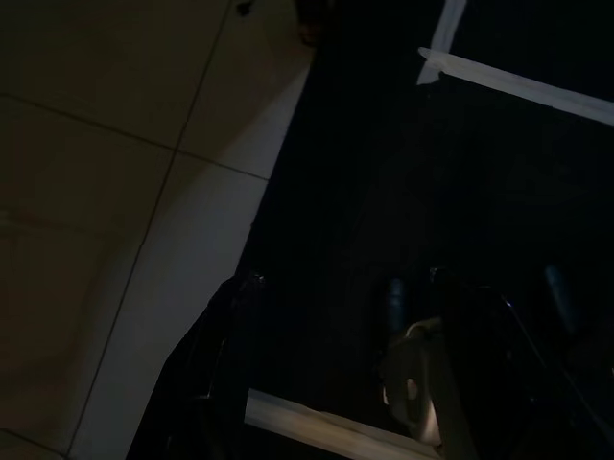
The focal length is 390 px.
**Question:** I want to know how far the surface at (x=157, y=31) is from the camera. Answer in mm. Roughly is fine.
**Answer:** About 785 mm

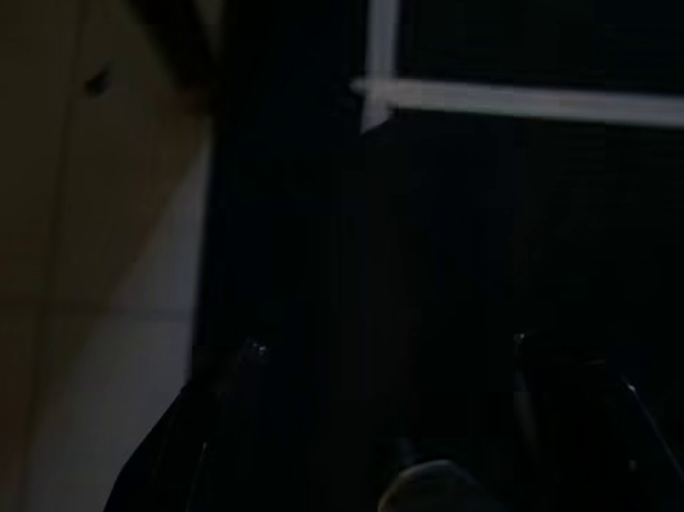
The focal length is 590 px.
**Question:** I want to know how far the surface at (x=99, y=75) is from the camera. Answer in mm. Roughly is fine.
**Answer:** About 716 mm

